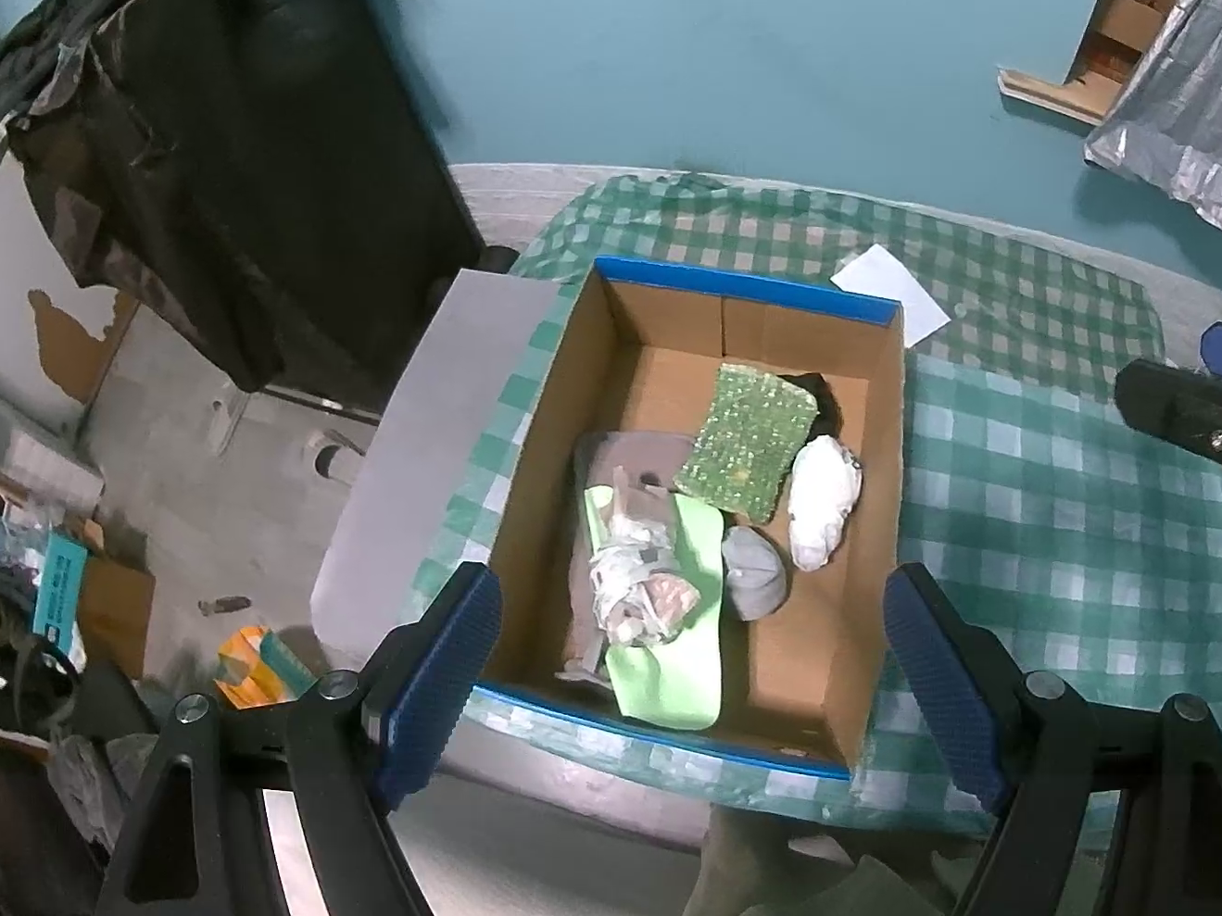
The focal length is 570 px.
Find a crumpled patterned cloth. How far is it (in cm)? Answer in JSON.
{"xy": [634, 577], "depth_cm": 31.8}
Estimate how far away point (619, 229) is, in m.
0.996
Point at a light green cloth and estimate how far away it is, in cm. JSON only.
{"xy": [680, 660], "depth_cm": 32.3}
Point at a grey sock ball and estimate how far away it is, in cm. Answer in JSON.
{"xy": [754, 572], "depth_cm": 36.5}
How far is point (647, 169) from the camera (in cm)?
100.6
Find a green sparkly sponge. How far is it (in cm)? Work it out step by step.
Location: (745, 443)
Opposite edges: (719, 509), (775, 375)
Apparent span = sqrt((775 - 719)^2 + (509 - 375)^2) = 145 px
Actual span ≈ 10.5 cm
Depth = focal length * actual span / apparent span = 570 * 10.5 / 145 = 41.3 cm
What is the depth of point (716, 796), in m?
0.336
